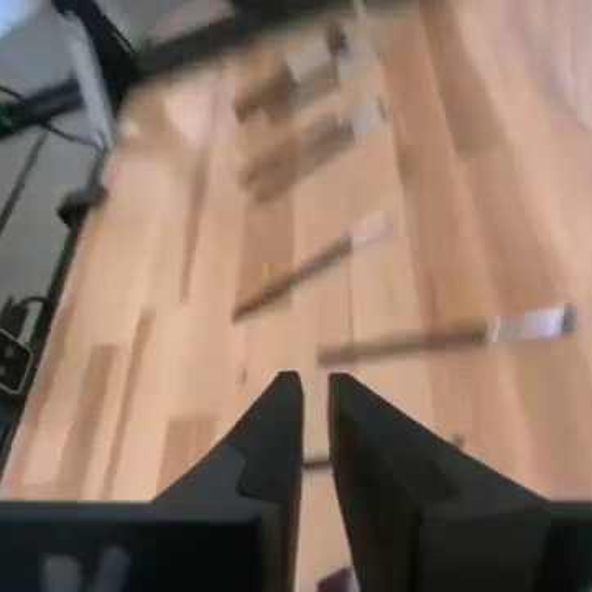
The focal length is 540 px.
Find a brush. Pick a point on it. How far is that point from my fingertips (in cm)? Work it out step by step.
Where the fingertips would meet: at (315, 388), depth ≈ 10.9 cm
Brush: at (548, 323), depth ≈ 29.9 cm
Forward = object depth - fingertip depth = 29.9 - 10.9 = 19.0 cm
Right of the fingertips ≈ 15.0 cm
Down from the fingertips ≈ -0.4 cm
Total distance = sqrt(forward^2 + right^2 + down^2) = sqrt(19.0^2 + 15.0^2 + (-0.4)^2) = 24.2 cm
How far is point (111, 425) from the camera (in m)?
0.386
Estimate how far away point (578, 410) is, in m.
0.268
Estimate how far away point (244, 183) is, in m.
0.481
